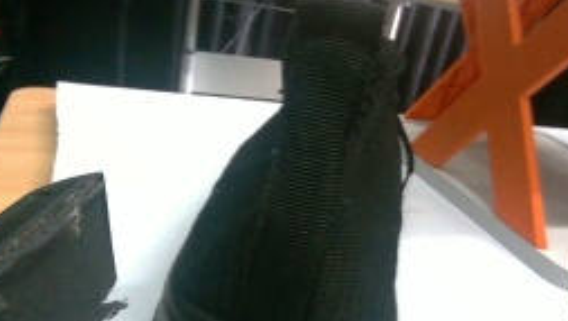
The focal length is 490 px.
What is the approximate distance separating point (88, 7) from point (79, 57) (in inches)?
6.98

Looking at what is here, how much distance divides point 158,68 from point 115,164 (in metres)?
1.601

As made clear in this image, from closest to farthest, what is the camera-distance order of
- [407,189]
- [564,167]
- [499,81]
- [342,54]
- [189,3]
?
1. [342,54]
2. [499,81]
3. [407,189]
4. [564,167]
5. [189,3]

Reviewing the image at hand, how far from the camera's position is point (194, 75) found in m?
1.830

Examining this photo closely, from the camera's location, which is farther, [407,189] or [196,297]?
[407,189]

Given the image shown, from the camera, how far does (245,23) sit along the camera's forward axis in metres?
2.142

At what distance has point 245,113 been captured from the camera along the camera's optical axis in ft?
1.449

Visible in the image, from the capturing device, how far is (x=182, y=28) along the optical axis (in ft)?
5.733

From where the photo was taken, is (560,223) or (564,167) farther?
(564,167)

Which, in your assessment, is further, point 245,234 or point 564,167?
point 564,167

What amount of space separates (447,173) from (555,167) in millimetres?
150

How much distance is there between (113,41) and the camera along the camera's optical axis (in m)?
1.623

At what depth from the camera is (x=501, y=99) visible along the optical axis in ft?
0.988

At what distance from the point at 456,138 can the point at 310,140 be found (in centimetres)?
24.7

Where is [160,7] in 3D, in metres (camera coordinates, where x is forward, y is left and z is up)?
(1.761, 0.437, 0.541)

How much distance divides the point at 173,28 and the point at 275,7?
1.748 ft

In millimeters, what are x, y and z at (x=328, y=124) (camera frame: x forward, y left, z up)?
(120, -11, 9)

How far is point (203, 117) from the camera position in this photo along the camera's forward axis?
413 mm

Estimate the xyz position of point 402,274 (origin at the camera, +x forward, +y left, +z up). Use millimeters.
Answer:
(245, -61, -58)

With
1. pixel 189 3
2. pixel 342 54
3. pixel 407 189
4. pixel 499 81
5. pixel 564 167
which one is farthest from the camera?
pixel 189 3

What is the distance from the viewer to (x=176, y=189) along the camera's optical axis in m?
0.288

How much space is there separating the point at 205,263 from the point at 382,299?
5.2cm

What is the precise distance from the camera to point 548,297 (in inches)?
9.88
